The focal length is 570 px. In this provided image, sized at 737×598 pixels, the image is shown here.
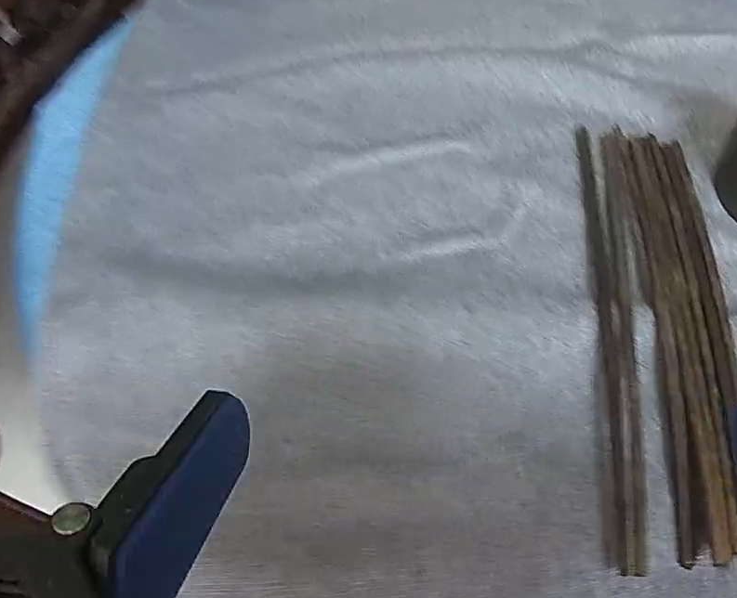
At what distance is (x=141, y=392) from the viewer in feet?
0.807

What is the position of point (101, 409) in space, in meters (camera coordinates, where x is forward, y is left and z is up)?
(0.242, 0.125, -0.053)

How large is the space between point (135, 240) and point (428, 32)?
251mm

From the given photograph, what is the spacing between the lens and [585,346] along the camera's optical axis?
0.241 m

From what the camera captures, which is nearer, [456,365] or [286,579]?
[286,579]

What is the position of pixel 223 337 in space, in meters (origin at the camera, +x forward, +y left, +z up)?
(0.259, 0.067, -0.019)

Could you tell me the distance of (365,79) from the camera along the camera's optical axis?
1.168ft

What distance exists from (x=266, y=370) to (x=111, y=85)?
26.9cm

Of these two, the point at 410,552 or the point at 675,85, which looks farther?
the point at 675,85

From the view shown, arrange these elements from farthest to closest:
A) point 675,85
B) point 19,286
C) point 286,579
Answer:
point 675,85 → point 19,286 → point 286,579

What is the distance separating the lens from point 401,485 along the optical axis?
0.216 meters

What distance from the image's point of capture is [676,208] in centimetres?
27.6

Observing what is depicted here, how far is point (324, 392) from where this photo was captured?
0.242 metres

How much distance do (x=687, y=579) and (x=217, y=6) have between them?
0.503 meters

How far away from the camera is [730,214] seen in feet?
0.894

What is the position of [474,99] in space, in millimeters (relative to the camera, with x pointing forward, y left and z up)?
(337, -64, 124)

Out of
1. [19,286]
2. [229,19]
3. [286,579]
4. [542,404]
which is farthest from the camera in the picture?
[229,19]

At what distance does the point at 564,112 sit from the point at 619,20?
0.142 metres

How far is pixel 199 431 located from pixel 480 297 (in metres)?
0.181

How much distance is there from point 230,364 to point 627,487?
17.6 cm

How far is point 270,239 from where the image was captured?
0.950 feet

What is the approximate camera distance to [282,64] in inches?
14.65
